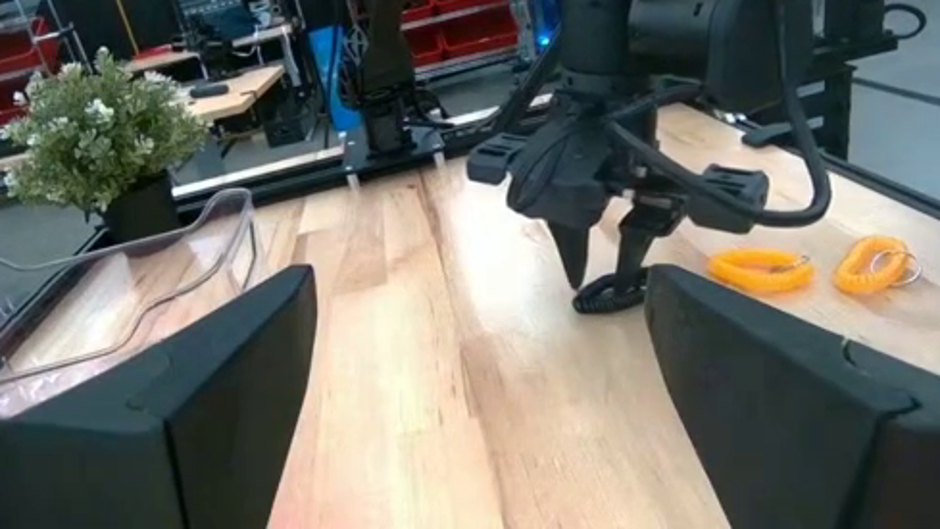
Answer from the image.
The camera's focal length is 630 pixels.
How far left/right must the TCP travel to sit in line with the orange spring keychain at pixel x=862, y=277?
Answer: Roughly 25.0 centimeters right.
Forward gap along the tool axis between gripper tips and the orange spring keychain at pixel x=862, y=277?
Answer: Approx. 23.7 centimeters.
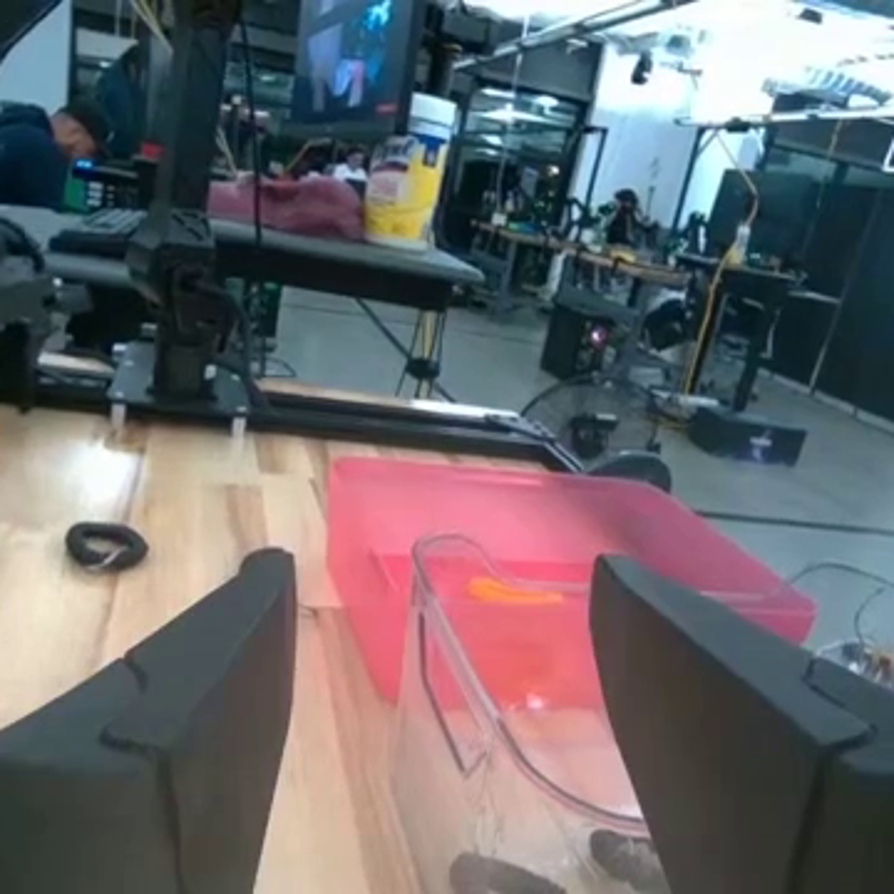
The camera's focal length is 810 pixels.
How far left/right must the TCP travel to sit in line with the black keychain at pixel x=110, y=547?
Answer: Roughly 17.5 centimeters left.
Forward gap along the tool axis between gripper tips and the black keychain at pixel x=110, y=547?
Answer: Approx. 34.7 centimeters.
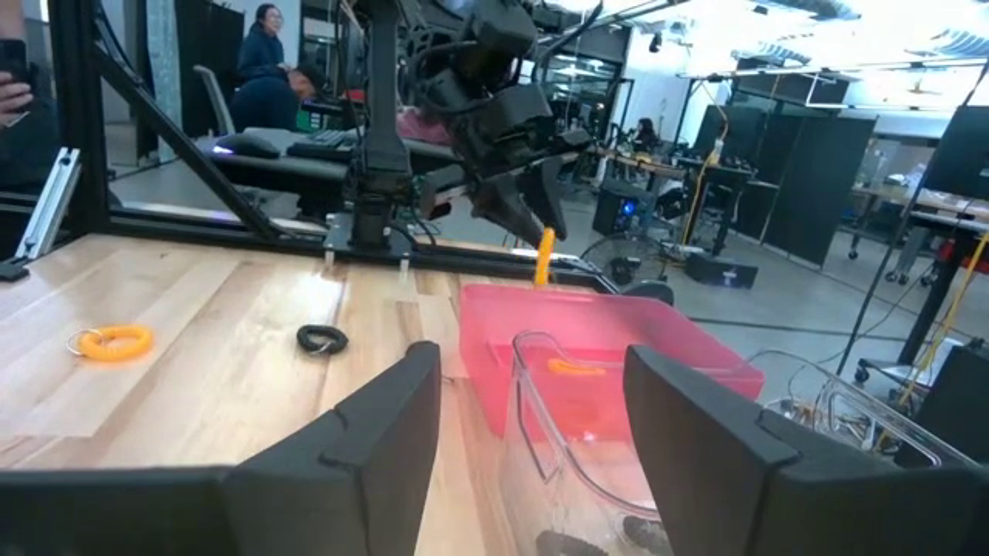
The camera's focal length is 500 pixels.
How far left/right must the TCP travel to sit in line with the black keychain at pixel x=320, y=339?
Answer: Roughly 18.0 centimeters left.
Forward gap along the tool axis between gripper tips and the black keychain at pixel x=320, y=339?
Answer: Approx. 34.9 centimeters.
